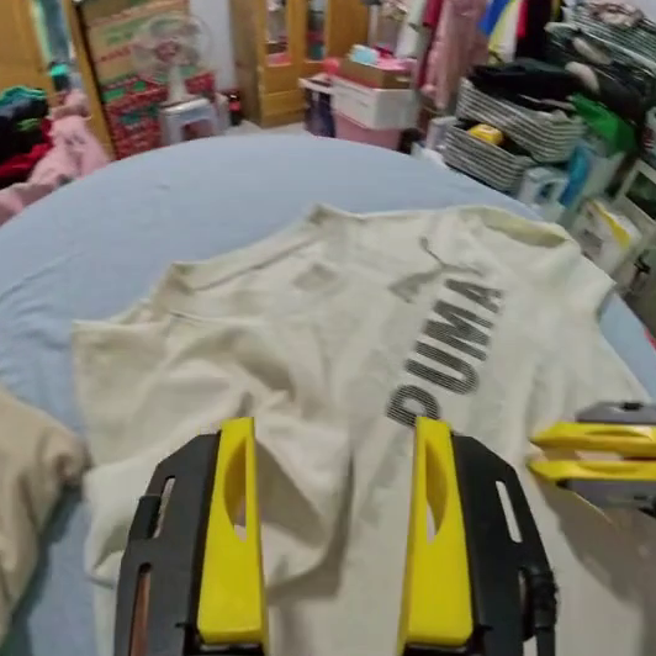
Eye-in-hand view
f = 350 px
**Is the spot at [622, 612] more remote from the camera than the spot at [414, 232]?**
no

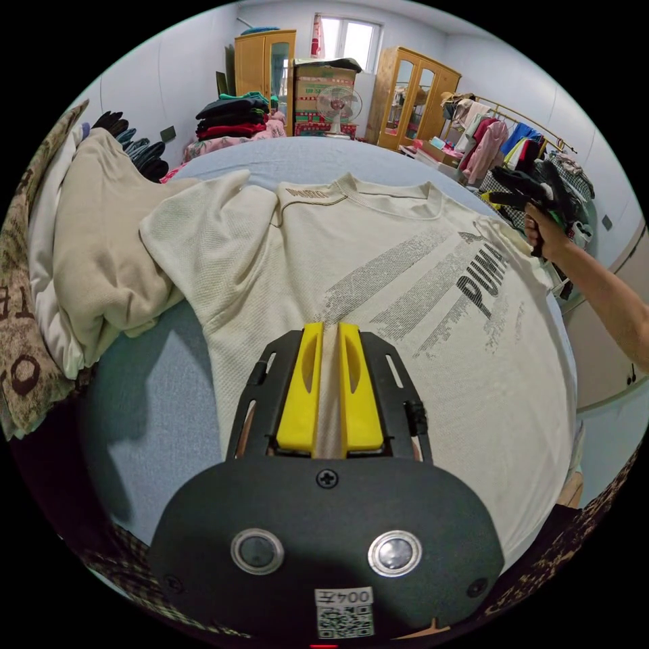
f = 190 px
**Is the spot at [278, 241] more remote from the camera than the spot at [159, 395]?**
yes

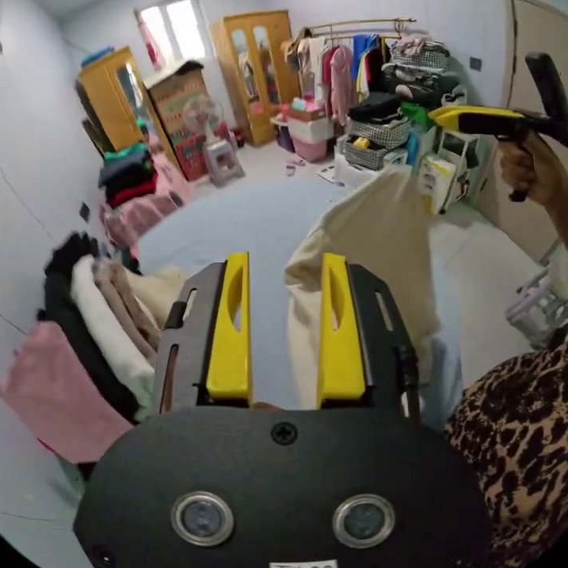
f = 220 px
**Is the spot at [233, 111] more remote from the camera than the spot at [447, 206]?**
yes

